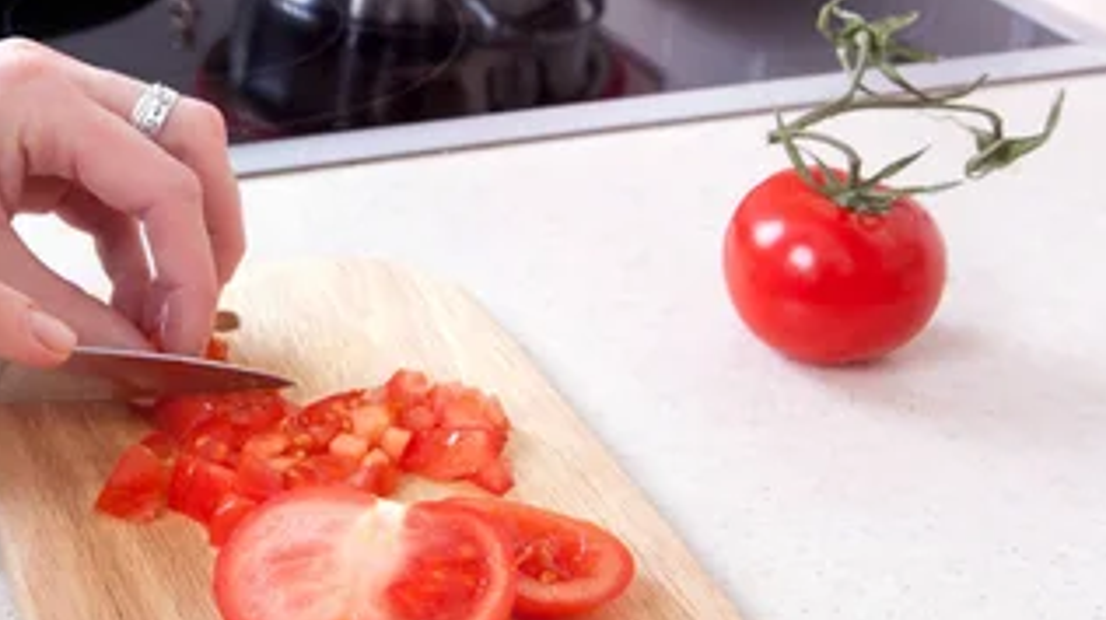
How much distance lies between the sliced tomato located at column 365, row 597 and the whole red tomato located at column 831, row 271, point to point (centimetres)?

19 centimetres.

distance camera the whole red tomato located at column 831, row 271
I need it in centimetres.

81 centimetres.

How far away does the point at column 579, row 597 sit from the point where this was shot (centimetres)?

72 centimetres.

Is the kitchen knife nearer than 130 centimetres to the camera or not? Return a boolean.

True

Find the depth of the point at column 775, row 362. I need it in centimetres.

84 centimetres.

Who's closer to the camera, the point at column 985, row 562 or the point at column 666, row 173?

The point at column 985, row 562.

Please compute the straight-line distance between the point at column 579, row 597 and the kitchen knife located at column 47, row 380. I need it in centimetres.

16 centimetres.

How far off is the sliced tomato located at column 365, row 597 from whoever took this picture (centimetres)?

71 centimetres.

